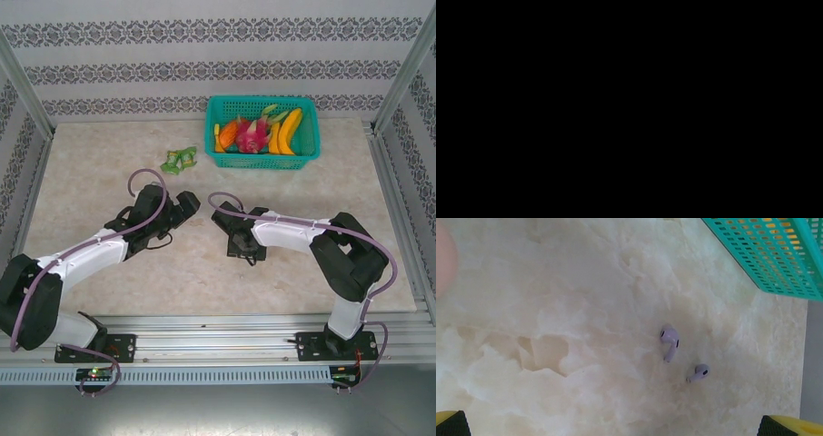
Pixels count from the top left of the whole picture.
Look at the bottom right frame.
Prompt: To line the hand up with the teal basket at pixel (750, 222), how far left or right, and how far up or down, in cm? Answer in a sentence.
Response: It needs 14.2 centimetres to the right and 3.1 centimetres up.

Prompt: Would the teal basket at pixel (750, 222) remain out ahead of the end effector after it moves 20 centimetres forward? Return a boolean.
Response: True

